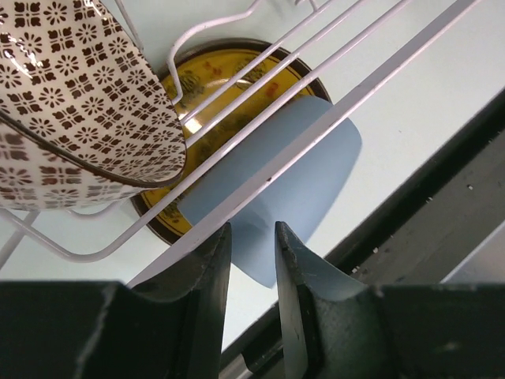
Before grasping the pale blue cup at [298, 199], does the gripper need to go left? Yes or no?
no
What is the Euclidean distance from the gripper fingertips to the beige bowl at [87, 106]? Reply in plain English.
10.9 centimetres in a straight line.
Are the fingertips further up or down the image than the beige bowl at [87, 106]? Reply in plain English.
The fingertips are further down in the image.
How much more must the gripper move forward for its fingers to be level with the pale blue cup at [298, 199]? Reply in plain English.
About 2.6 centimetres, forward only.
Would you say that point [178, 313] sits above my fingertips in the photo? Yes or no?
No.
